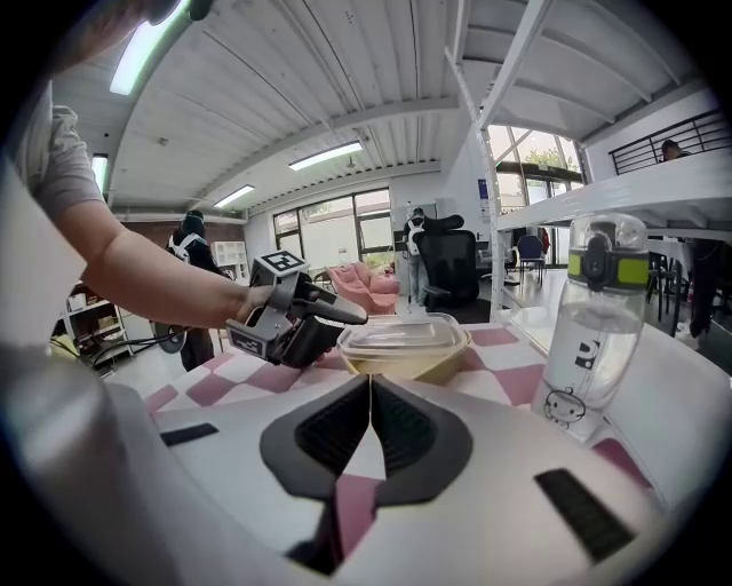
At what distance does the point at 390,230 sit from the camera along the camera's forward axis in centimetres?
382.6

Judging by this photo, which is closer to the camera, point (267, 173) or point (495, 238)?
point (495, 238)

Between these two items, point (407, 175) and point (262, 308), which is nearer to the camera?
point (262, 308)

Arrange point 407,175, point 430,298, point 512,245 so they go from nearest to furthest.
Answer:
point 430,298 < point 512,245 < point 407,175

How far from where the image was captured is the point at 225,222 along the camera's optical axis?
382.8 cm

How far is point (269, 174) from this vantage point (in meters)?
2.86

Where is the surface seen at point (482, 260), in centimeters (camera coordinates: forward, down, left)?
(292.4, -60.7, -217.9)

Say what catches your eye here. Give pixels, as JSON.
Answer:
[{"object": "water bottle", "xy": [598, 314]}]

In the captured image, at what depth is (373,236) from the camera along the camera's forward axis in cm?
401.4

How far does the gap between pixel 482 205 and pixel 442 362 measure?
410.7 cm

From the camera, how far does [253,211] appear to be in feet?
14.12

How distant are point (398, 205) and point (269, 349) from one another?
3.89 m

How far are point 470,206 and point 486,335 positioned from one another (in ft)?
12.70

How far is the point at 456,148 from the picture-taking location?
2.16 m

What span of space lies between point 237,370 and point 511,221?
0.80 meters

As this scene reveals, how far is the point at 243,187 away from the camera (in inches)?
97.98

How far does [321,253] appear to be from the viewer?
14.519ft

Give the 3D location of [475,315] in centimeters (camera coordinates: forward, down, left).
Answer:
(96.5, 14.3, -66.4)
